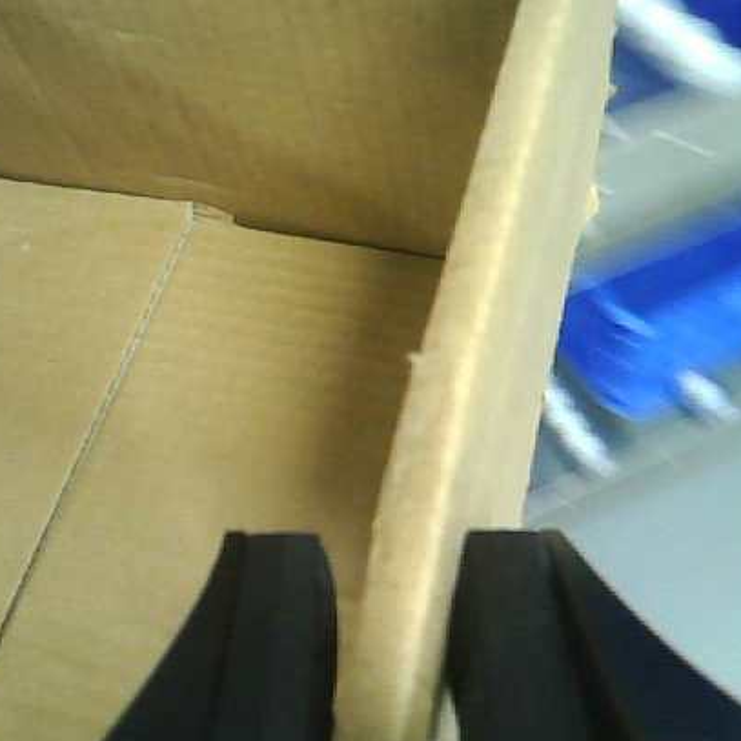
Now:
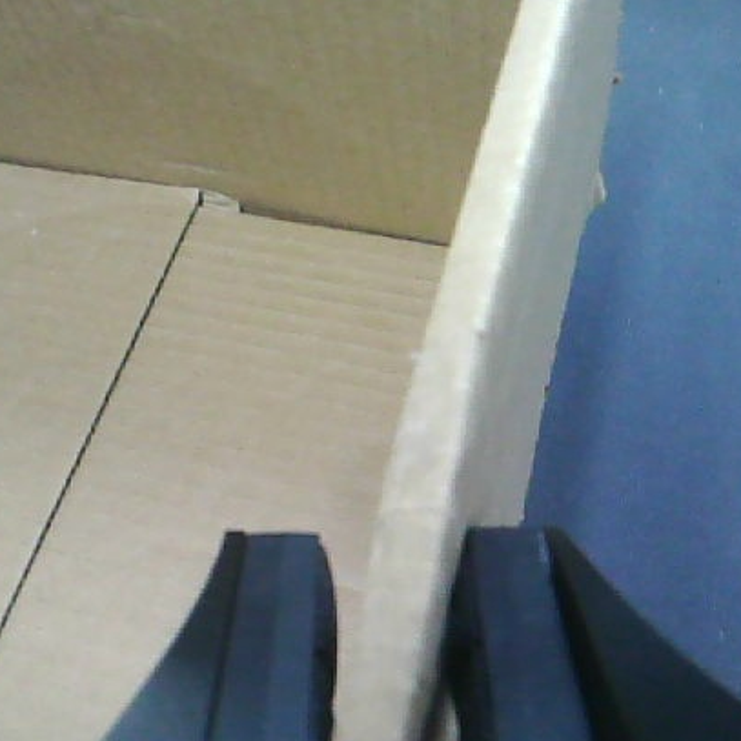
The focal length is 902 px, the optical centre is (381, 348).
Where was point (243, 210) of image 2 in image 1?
[237, 223]
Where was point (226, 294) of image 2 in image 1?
[220, 306]
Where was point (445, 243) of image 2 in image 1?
[439, 253]
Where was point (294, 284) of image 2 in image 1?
[288, 297]
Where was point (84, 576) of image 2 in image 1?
[80, 594]
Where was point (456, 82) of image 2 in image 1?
[451, 100]
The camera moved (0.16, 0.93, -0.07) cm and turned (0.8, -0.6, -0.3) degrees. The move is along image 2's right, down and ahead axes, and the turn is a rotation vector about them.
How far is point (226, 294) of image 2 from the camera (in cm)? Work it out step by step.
Same point in image 1: (220, 306)
Lens distortion: small
With the camera's turn undone = (220, 306) rotated by (-0.8, 0.6, 0.3) degrees = (230, 318)
Shift in y = 318 − 294 = 24 px
Pixels from centre = 318 − 348 = -30 px
Depth = (focal length × move down − pixels from centre × move ahead) / shift = (902 × 0.93 − (-30) × (-0.07)) / 24 = (838.86 − 2.1) / 24 = 836.76 / 24 = 34.9 cm
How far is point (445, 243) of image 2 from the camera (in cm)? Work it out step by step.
Same point in image 1: (439, 253)
Lens distortion: small
With the camera's turn undone = (439, 253) rotated by (-0.8, 0.6, 0.3) degrees = (449, 266)
Shift in y = 266 − 243 = 23 px
Pixels from centre = 266 − 348 = -82 px
Depth = (focal length × move down − pixels from centre × move ahead) / shift = (902 × 0.93 − (-82) × (-0.07)) / 23 = (838.86 − 5.74) / 23 = 833.12 / 23 = 36.2 cm
